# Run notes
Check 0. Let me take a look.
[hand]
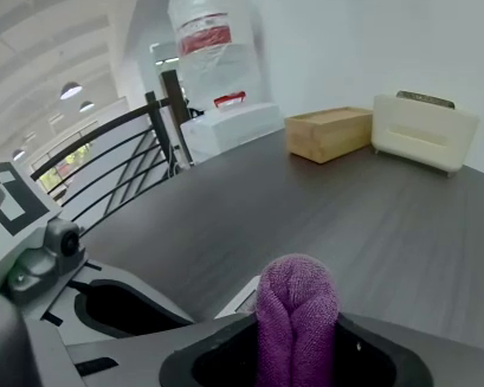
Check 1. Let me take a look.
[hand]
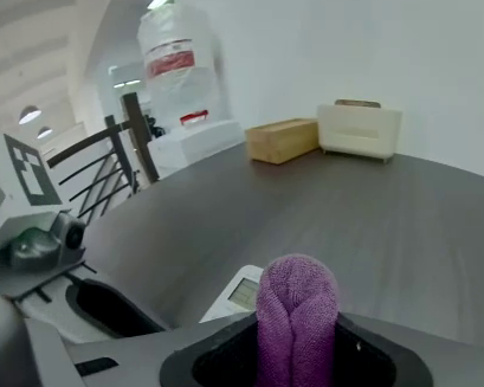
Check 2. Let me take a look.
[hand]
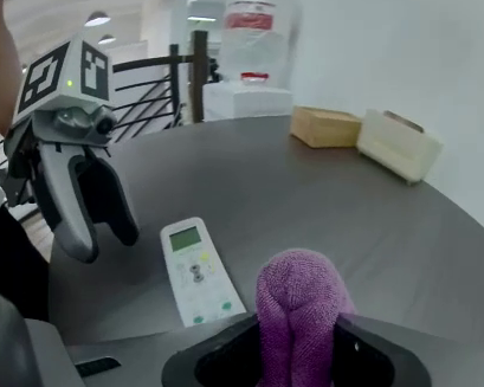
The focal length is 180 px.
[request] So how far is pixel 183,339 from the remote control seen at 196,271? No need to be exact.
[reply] About 10 centimetres
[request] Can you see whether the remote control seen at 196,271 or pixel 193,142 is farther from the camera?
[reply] Pixel 193,142
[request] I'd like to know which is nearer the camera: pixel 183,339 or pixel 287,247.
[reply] Pixel 183,339
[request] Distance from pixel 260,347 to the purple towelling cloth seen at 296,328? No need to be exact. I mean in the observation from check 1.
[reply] About 2 centimetres
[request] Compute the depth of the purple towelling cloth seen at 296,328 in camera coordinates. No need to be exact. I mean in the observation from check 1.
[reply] About 7 centimetres
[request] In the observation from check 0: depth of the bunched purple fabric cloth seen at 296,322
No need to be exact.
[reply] About 8 centimetres
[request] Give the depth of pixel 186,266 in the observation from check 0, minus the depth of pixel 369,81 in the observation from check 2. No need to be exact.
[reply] -23 centimetres
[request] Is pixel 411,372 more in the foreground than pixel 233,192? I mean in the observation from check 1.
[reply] Yep
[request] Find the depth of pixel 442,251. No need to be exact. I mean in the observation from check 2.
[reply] About 17 centimetres
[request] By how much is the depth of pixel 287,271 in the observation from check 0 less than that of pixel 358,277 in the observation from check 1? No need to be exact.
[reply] 4 centimetres
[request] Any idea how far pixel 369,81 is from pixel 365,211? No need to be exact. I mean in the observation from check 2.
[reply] About 49 centimetres
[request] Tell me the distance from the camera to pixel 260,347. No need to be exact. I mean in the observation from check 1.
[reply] About 8 centimetres
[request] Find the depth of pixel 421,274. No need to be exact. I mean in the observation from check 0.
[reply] About 11 centimetres
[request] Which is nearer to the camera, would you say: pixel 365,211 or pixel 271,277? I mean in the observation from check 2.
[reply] Pixel 271,277
